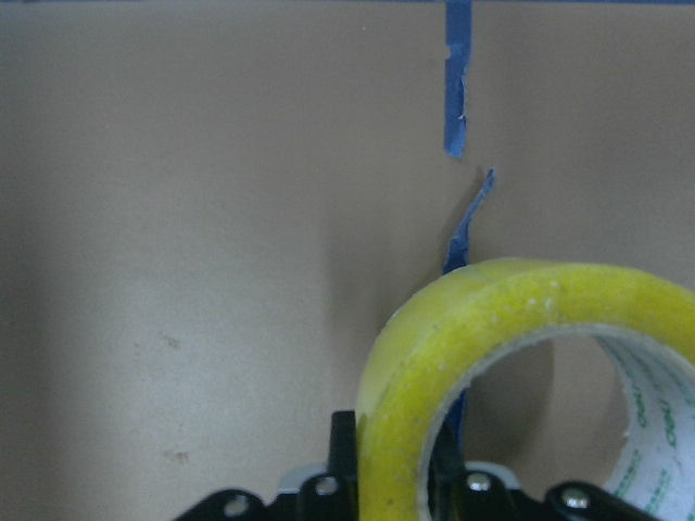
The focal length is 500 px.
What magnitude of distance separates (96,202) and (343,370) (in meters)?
0.112

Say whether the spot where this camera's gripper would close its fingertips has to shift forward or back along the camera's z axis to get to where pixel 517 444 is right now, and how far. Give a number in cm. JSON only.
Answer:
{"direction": "forward", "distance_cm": 3.7}

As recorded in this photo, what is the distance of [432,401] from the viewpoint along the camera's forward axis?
12.5cm

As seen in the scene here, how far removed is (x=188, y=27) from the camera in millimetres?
185

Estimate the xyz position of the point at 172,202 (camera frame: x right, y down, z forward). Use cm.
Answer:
(-6.6, -2.2, 18.8)

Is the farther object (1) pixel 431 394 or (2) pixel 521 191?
(2) pixel 521 191

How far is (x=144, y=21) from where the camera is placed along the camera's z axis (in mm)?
185

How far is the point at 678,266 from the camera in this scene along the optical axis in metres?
0.196

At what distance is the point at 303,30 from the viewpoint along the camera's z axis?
7.35 inches

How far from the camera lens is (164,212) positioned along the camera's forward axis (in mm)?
189

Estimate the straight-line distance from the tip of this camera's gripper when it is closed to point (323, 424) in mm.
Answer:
41

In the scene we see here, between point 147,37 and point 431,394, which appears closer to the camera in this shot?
point 431,394

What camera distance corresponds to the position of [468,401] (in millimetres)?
196

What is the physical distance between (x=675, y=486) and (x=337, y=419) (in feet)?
0.342

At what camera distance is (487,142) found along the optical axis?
7.52 inches

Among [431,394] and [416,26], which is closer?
[431,394]

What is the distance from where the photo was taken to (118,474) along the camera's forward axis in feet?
0.633

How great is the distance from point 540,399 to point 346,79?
144mm

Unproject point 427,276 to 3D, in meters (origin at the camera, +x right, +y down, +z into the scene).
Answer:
(0.030, 0.005, 0.193)

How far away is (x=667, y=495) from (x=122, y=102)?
0.738ft

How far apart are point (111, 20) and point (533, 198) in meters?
0.171

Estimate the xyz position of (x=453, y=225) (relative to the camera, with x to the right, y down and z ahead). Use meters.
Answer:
(0.040, -0.014, 0.192)

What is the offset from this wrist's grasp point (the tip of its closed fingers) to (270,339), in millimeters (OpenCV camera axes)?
(-42, -28, 32)

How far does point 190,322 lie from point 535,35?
0.557 feet

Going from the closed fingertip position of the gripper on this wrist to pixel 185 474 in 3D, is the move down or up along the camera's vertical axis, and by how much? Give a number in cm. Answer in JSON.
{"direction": "down", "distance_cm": 2.4}
